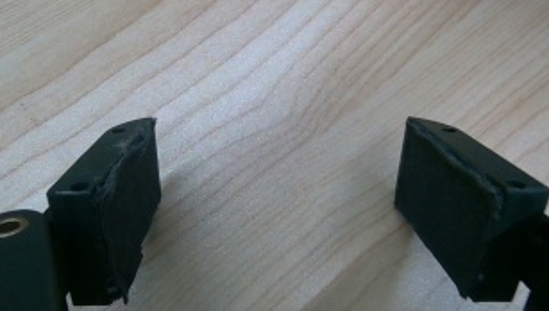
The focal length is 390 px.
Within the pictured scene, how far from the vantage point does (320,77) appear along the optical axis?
122 mm

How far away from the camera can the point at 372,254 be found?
10.1 centimetres

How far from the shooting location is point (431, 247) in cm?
8.4

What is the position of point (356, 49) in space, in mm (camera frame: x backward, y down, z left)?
(-128, -35, -27)

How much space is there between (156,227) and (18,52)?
7.6cm

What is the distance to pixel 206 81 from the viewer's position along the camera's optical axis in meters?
0.120

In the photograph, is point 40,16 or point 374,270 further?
point 40,16

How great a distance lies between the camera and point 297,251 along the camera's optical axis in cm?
10.0

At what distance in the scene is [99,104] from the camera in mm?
114

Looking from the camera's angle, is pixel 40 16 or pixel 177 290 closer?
pixel 177 290

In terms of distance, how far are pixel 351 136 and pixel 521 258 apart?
0.056 meters

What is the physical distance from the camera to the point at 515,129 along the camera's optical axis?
4.68 inches

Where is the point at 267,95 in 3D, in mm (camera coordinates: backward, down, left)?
(-119, -18, 2)

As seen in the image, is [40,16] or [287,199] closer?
[287,199]

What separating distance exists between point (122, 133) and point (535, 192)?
0.079 m

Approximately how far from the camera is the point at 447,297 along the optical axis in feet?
0.321

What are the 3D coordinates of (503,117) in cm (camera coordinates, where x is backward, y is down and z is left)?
(-12.1, -1.2, -6.9)

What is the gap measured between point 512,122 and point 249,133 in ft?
0.260

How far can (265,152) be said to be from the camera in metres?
0.111

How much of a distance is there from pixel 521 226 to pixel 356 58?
76 mm

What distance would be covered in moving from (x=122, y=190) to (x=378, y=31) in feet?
0.325
